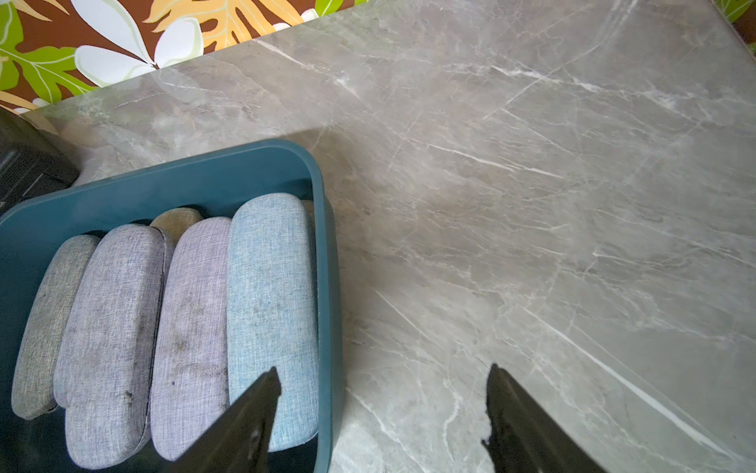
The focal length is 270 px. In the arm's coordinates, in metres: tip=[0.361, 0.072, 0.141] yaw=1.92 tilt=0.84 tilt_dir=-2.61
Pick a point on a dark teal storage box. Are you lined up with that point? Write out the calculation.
Dark teal storage box: at (214, 181)
Spot straight below the gripper: (411, 363)
Gap right in the image ≈ -0.173 m
Gap up in the image ≈ 0.146 m
Image right, in the arm's axes = (cos(yaw), sin(yaw)) = (cos(1.92), sin(1.92)) = (-0.342, 0.940)
Image up, in the arm's axes = (-sin(yaw), cos(yaw)) = (-0.940, -0.342)
Move = gap right × image right + gap up × image up = -0.173 × (-0.342, 0.940) + 0.146 × (-0.940, -0.342) = (-0.078, -0.213) m
Goal = tip + move = (0.361, 0.072) + (-0.078, -0.213) = (0.283, -0.141) m
Distance to move = √((-0.078)² + (-0.213)²) = 0.227 m
Lined up (within 0.02 m)? 0.227 ≥ 0.02, so no
